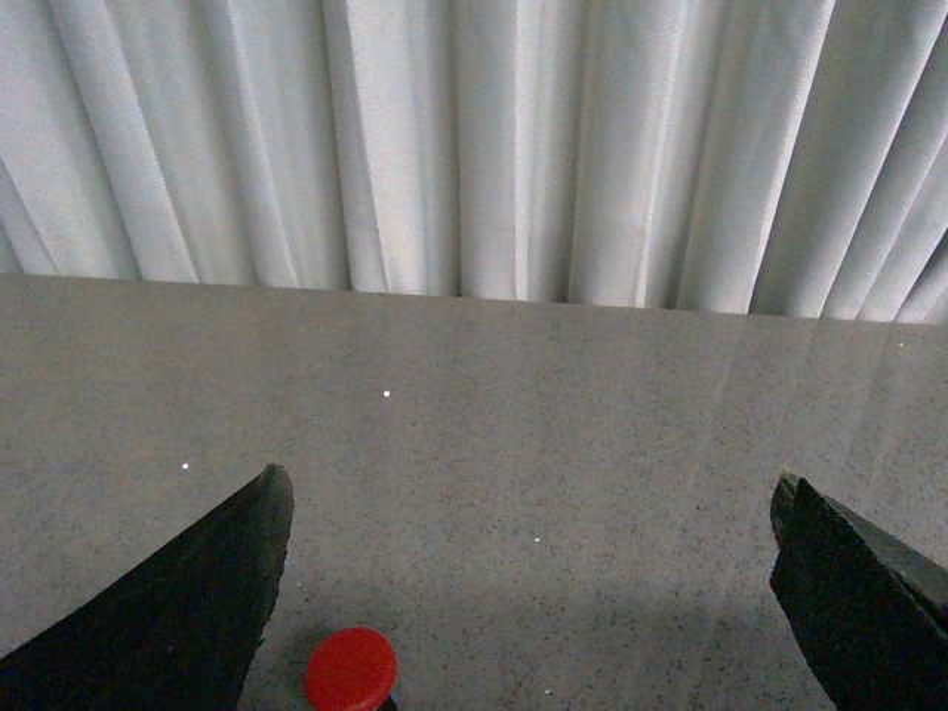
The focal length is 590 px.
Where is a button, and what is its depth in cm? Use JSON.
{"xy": [351, 670], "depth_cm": 25.0}
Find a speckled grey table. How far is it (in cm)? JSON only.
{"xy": [593, 415], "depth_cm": 52.6}
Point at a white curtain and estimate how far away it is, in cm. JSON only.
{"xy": [489, 148], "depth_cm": 61.0}
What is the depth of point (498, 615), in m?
0.352
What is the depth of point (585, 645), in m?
0.335
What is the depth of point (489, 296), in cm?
72.2
